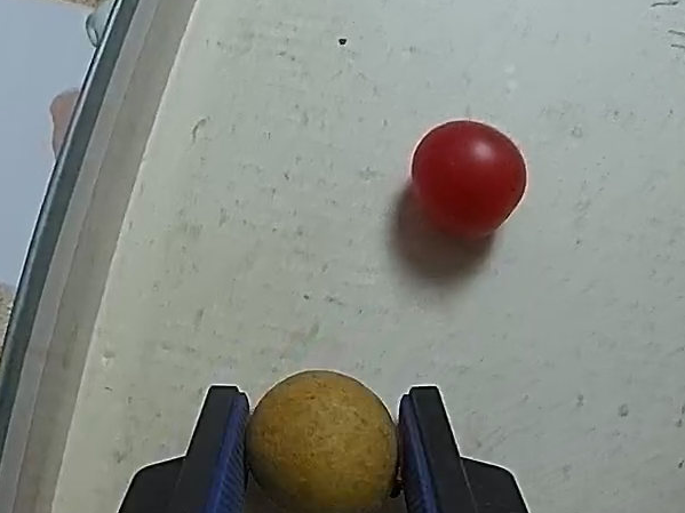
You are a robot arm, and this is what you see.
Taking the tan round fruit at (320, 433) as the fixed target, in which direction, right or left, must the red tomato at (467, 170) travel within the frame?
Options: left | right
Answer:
left
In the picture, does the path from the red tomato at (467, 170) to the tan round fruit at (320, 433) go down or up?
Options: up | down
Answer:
down
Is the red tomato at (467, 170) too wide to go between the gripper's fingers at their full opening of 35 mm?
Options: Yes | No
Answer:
No
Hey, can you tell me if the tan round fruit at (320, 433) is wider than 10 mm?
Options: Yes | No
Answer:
Yes
